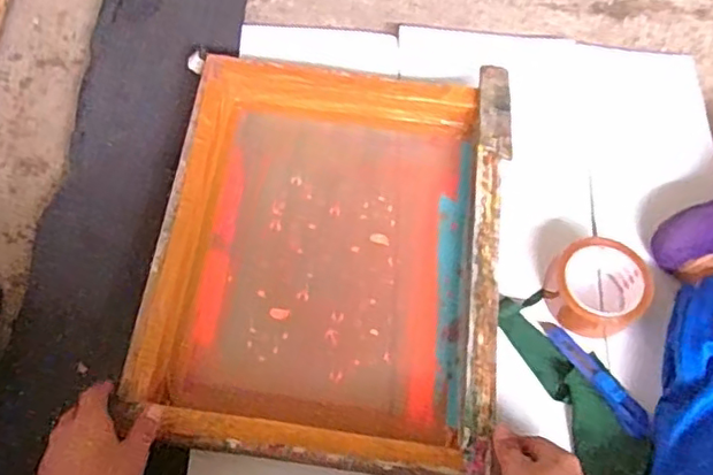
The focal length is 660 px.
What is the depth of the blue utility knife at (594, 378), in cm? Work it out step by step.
Opposite edges: (549, 323), (648, 436)
True span across the line of sight ≈ 15.7 cm
Span in the image = sqrt((648 - 549)^2 + (436 - 323)^2) = 150 px
Depth = focal length * true span / span in the image = 660 * 15.7 / 150 = 69.1 cm
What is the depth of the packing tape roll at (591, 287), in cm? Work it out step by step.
Opposite edges: (542, 287), (654, 288)
True span across the line of sight ≈ 12.0 cm
Span in the image = sqrt((654 - 542)^2 + (288 - 287)^2) = 112 px
Depth = focal length * true span / span in the image = 660 * 12.0 / 112 = 70.7 cm
